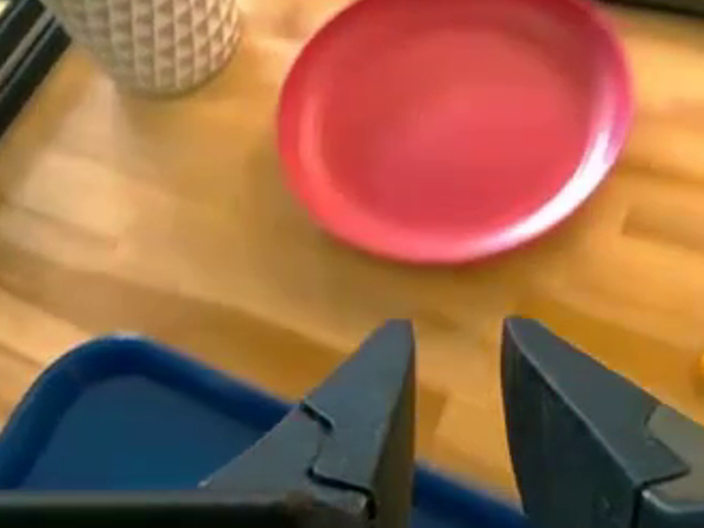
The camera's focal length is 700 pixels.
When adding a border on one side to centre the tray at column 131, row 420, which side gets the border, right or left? Left
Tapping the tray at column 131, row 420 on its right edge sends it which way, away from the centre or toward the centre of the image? Away from the centre
